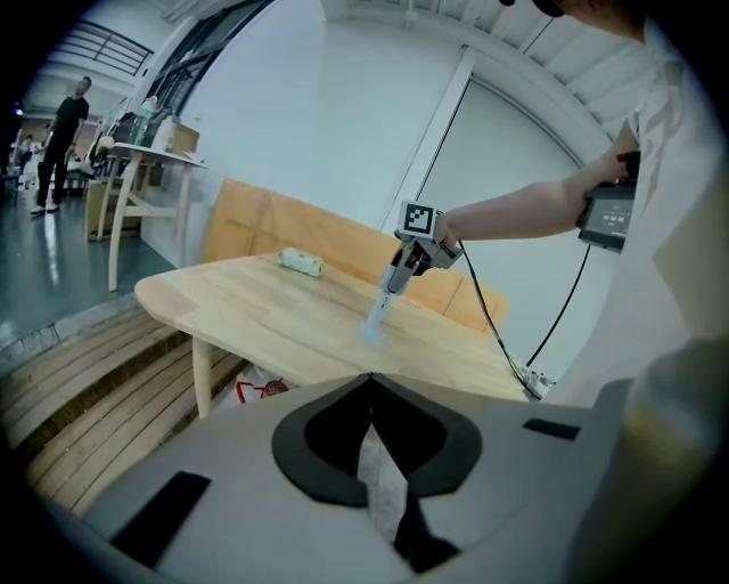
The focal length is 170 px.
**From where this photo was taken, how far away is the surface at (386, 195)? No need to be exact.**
88 cm

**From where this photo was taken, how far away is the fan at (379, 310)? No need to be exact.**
40 cm

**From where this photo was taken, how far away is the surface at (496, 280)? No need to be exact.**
113 cm

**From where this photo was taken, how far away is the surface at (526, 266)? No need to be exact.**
107 cm

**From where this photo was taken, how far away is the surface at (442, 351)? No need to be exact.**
49 cm

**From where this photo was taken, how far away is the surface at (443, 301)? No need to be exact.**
95 cm

